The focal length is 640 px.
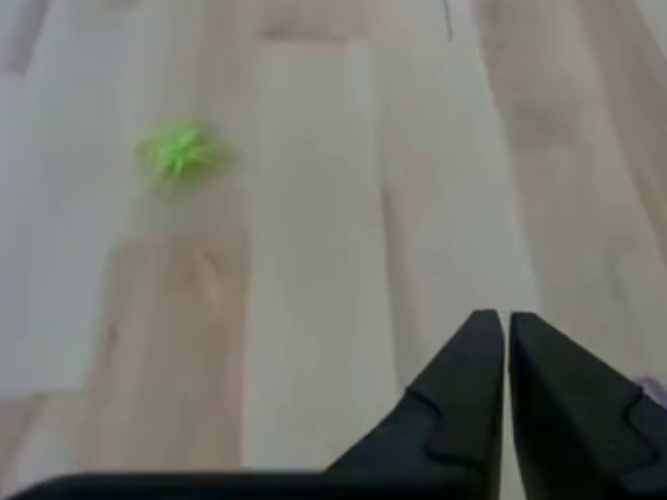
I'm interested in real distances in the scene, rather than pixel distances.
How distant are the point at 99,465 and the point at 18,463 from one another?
0.021m

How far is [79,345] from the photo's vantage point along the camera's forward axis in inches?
7.88

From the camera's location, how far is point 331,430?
0.179m

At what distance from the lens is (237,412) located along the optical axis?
0.605 feet

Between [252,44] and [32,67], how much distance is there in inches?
3.25

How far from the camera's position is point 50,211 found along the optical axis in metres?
0.227

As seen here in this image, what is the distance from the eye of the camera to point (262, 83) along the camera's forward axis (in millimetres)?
250

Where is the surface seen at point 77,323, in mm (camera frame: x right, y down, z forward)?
(-73, 21, 204)

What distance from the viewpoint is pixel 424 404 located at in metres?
0.072

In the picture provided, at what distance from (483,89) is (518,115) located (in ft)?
0.060

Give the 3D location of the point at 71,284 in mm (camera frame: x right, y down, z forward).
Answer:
(-78, 10, 211)

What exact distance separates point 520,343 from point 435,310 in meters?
0.106

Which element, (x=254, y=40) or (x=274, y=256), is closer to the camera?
(x=274, y=256)

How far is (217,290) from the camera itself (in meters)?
0.205

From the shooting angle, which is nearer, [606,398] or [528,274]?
[606,398]

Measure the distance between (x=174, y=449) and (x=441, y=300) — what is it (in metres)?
0.085

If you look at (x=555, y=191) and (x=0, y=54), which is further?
(x=0, y=54)

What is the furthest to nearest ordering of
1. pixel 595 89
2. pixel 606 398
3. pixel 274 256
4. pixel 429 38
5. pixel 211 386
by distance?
pixel 429 38
pixel 595 89
pixel 274 256
pixel 211 386
pixel 606 398

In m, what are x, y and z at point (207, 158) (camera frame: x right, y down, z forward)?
(-0.043, -0.032, 0.233)

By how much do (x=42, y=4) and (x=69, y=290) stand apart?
0.141 meters

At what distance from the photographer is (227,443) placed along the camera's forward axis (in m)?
0.180

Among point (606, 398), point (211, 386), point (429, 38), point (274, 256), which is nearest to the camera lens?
point (606, 398)

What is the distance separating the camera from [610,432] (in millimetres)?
62
